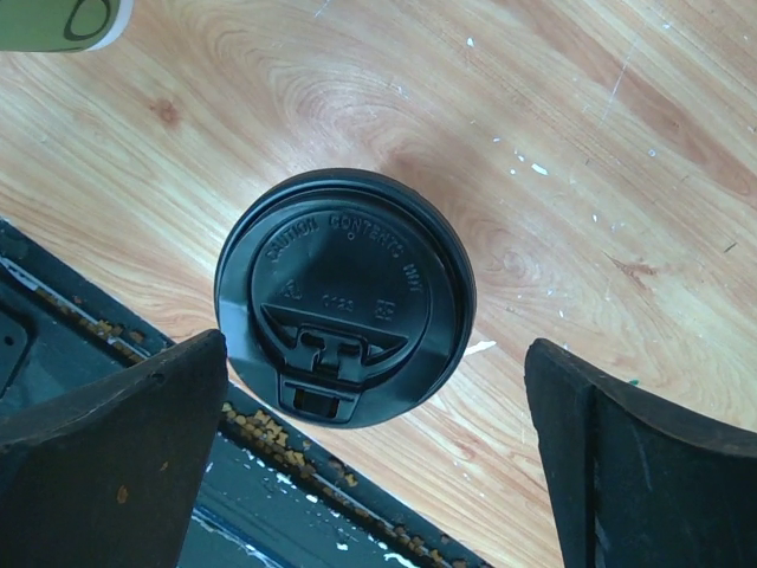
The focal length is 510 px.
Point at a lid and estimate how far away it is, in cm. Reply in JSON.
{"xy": [345, 289], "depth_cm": 16.2}
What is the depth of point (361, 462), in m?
0.32
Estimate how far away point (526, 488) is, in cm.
31.4
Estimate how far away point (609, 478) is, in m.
0.09
